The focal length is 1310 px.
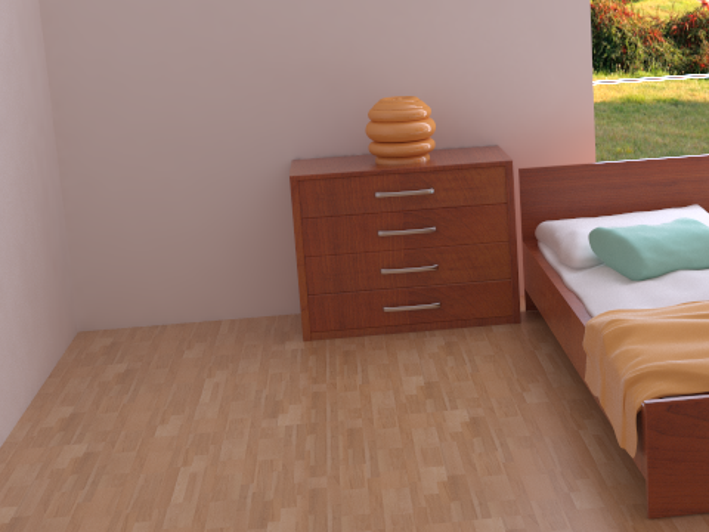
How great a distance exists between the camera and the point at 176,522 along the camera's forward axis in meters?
3.38

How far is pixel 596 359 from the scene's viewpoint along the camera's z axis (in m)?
3.63

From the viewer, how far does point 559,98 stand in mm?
5121

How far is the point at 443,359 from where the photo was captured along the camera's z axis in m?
4.53

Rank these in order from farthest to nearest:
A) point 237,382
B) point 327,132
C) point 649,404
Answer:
point 327,132 > point 237,382 > point 649,404

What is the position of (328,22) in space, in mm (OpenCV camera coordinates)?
(-97, -933, 5038)

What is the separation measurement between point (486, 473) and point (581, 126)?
2058 mm

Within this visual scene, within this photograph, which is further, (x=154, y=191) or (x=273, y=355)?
(x=154, y=191)

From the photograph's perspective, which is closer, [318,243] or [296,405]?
[296,405]

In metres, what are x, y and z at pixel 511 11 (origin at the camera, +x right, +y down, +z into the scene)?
(0.61, -0.99, 5.04)

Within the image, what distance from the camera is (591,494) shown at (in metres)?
3.31

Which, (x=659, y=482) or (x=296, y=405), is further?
(x=296, y=405)

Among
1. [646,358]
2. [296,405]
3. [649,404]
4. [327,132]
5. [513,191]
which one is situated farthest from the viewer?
[327,132]

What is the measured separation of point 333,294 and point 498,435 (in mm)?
1250

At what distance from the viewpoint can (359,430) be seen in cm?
391

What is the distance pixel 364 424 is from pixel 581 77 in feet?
6.18

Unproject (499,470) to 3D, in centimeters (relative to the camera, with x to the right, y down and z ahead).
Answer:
(39, 55, 352)

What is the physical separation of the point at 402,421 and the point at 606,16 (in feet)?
12.7

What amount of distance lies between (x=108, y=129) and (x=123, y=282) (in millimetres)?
606

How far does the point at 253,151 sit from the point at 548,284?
1.37 meters

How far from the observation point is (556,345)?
4.59m

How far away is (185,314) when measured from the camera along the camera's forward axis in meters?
5.28

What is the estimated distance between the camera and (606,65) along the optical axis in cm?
718
